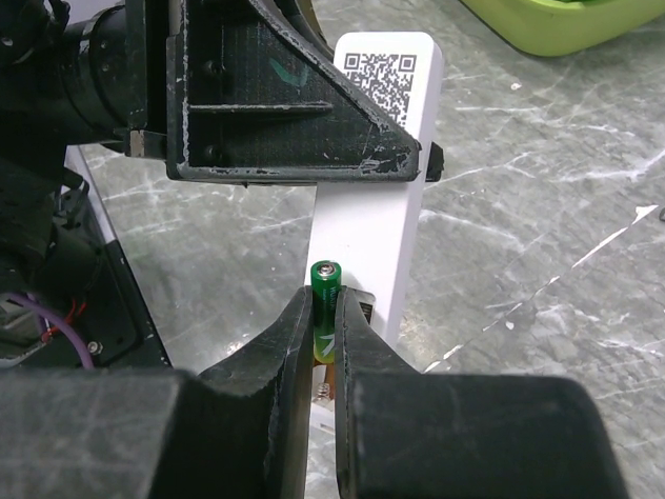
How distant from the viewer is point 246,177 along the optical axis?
0.144m

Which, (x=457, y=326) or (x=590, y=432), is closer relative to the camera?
(x=590, y=432)

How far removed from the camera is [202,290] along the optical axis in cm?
38.6

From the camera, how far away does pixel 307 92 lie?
0.457 feet

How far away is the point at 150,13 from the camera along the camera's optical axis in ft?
0.482

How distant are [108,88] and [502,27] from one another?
1.381 feet

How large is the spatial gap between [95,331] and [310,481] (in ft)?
1.133

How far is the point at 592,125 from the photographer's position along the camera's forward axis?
39.7 centimetres

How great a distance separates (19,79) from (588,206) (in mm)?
414

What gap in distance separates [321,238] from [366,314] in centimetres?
3.2

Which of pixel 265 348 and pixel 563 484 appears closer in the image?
pixel 563 484

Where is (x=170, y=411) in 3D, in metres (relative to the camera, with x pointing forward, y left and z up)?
(0.032, 0.012, -0.012)

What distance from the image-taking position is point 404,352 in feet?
1.102

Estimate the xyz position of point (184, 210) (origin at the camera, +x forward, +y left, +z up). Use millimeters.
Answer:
(425, 151, 40)

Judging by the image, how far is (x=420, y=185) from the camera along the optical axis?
14.4cm

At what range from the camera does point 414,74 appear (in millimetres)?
131

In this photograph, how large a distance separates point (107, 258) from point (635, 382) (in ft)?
1.533

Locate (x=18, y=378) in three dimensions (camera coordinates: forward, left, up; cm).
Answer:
(3.4, 2.6, -1.1)

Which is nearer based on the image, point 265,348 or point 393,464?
point 393,464

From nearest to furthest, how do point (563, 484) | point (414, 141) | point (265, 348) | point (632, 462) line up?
1. point (563, 484)
2. point (265, 348)
3. point (414, 141)
4. point (632, 462)

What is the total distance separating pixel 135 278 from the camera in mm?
402

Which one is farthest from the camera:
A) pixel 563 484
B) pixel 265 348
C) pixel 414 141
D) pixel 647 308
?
pixel 647 308

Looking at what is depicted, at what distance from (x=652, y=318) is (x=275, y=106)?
13.43 inches
